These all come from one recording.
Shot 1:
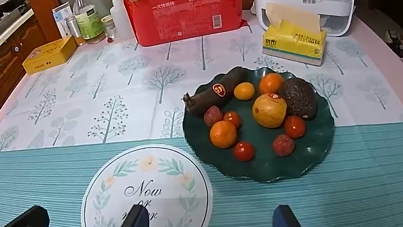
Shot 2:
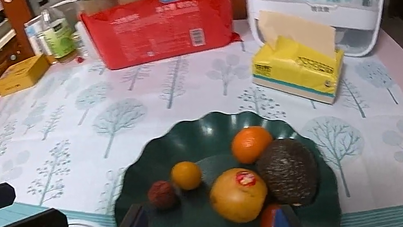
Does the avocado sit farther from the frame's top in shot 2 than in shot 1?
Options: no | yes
yes

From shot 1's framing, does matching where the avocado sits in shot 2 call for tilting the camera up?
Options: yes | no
yes

